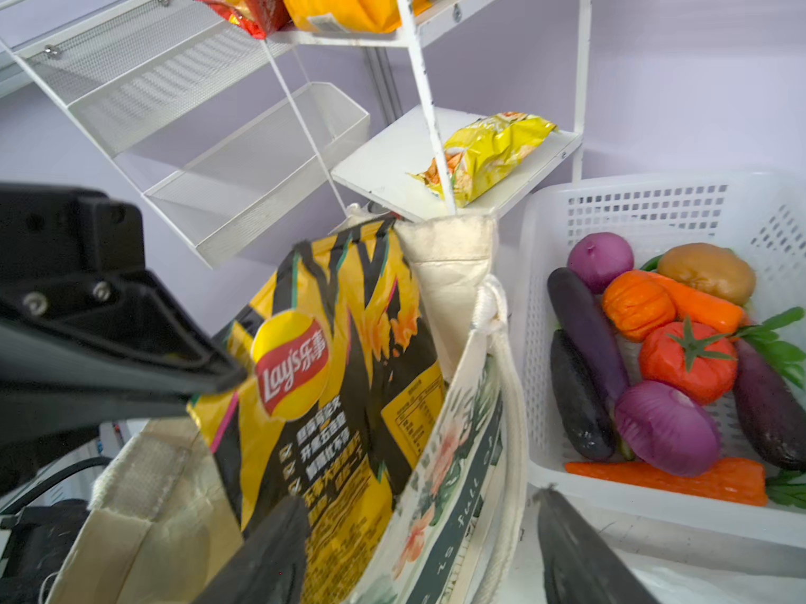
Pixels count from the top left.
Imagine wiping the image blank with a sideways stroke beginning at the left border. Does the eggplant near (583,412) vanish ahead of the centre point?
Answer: No.
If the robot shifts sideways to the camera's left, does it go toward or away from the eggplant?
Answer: Away from.
